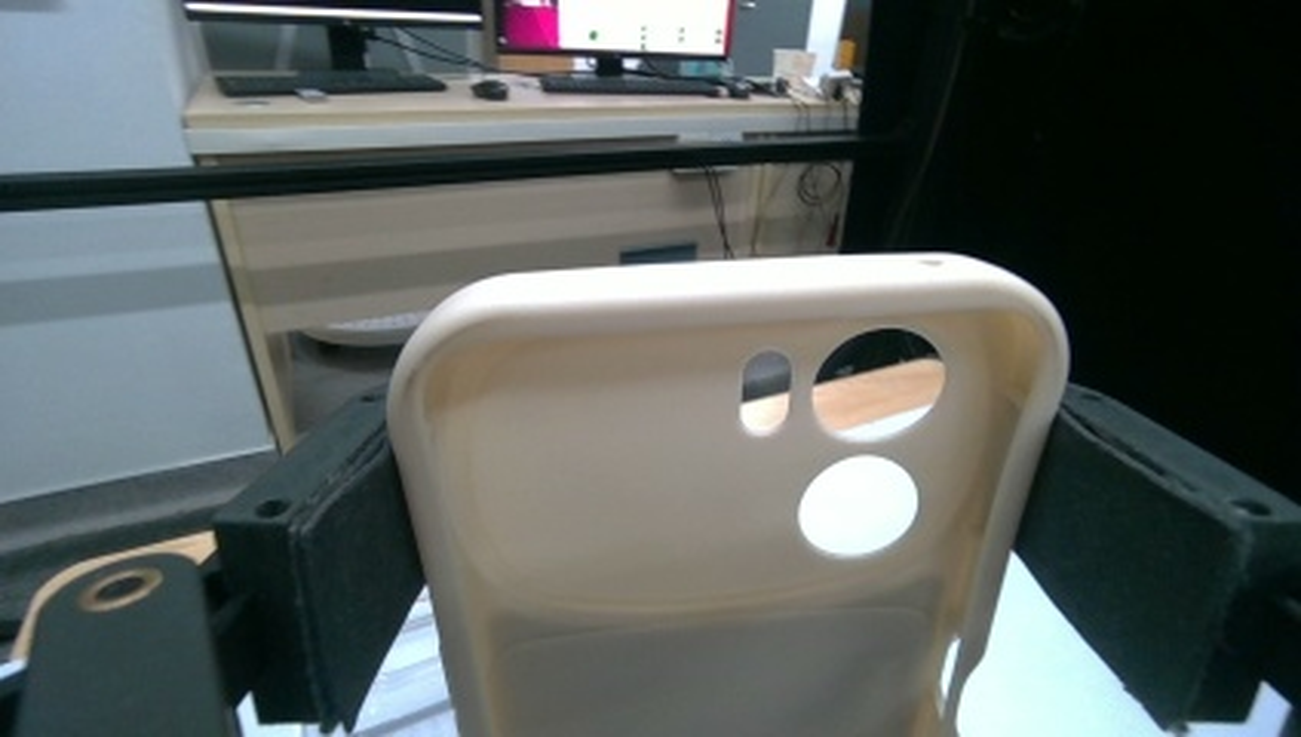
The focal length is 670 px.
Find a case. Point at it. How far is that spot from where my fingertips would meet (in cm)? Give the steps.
Where the fingertips would meet: pixel (709, 412), depth ≈ 11.4 cm
Case: pixel (658, 606), depth ≈ 9.1 cm
Forward = object depth - fingertip depth = 9.1 - 11.4 = -2.3 cm
Right of the fingertips ≈ -0.9 cm
Down from the fingertips ≈ 2.5 cm
Straight-line distance = √(forward² + right² + down²) = √((-2.3)² + (-0.9)² + 2.5²) = 3.5 cm
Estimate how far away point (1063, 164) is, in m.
1.357
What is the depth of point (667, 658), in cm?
9.4
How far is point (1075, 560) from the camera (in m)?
0.080
